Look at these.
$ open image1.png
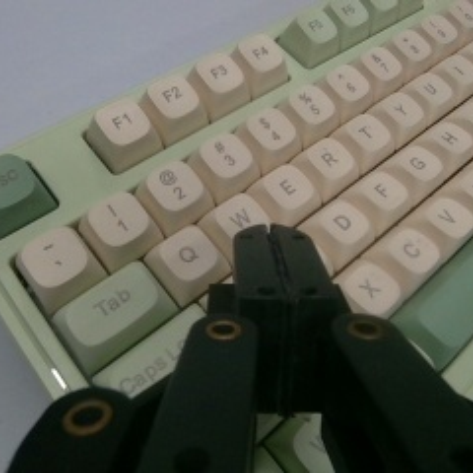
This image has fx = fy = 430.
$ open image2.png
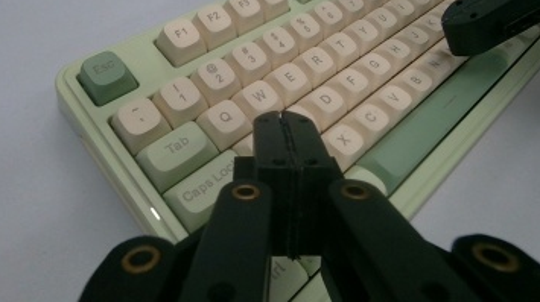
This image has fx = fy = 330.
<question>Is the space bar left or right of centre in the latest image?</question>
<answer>right</answer>
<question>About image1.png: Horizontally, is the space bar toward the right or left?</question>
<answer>right</answer>
